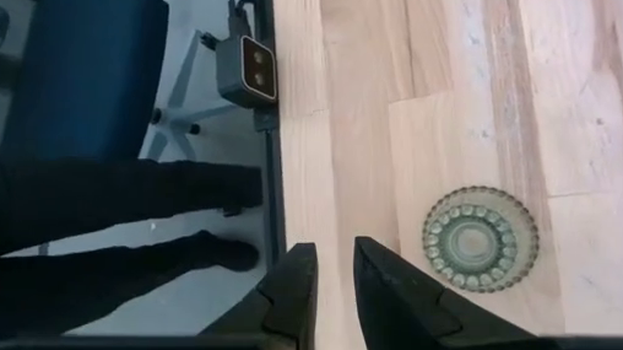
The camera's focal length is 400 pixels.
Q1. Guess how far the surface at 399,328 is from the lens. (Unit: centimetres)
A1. About 7.1 centimetres.

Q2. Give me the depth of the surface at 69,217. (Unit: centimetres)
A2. About 70.7 centimetres.

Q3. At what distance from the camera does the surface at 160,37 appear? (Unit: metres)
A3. About 0.933 metres.

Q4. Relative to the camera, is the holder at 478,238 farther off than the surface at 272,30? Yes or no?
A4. No.

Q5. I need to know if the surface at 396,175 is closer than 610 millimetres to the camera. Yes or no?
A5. Yes.

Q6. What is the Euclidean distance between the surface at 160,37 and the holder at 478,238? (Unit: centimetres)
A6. About 93.4 centimetres.

